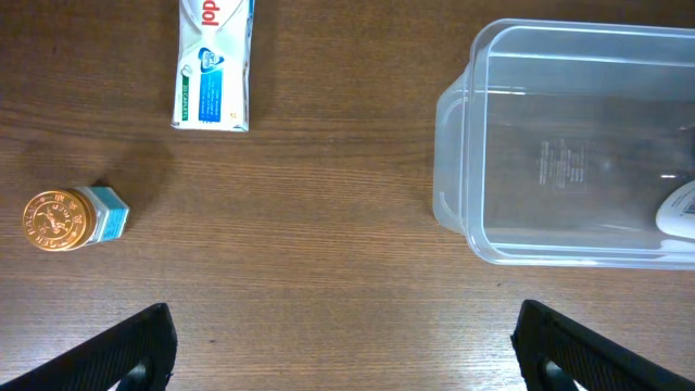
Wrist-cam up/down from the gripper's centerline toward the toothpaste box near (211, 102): up
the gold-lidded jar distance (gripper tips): 21.4 cm
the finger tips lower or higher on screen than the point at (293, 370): higher
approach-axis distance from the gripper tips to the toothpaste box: 17.3 cm
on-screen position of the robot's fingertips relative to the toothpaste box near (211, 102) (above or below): below
